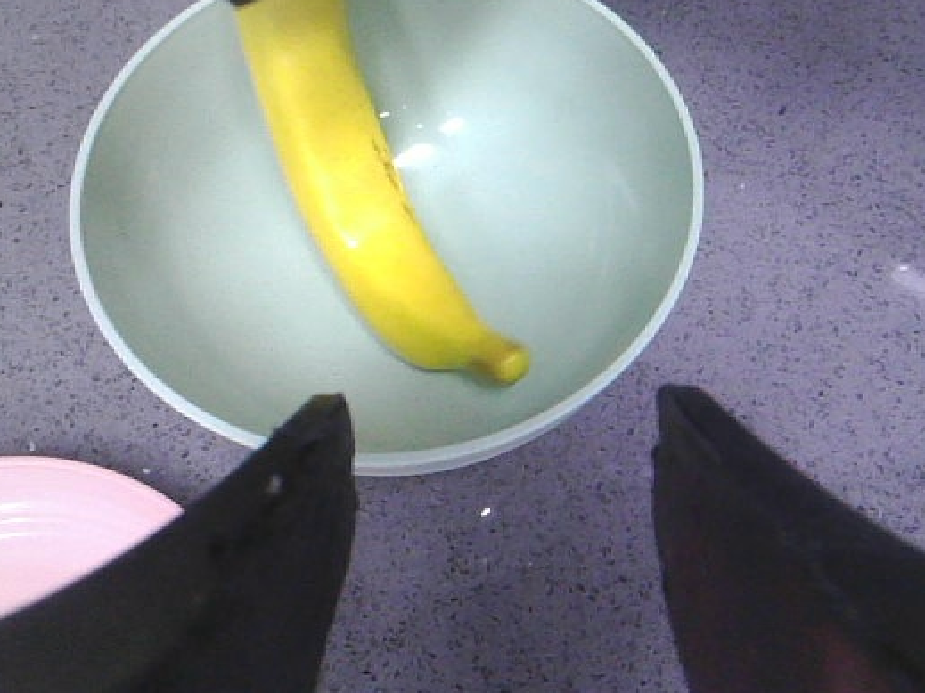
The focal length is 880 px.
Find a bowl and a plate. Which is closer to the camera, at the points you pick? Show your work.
Bowl: at (542, 136), depth ≈ 35.5 cm
Plate: at (20, 524), depth ≈ 29.3 cm
Comparison: 29.3 < 35.5
Answer: plate
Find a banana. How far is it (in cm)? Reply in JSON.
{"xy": [328, 138], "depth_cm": 30.2}
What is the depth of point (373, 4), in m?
0.343
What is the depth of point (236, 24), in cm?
31.4
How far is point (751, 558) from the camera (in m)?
0.081
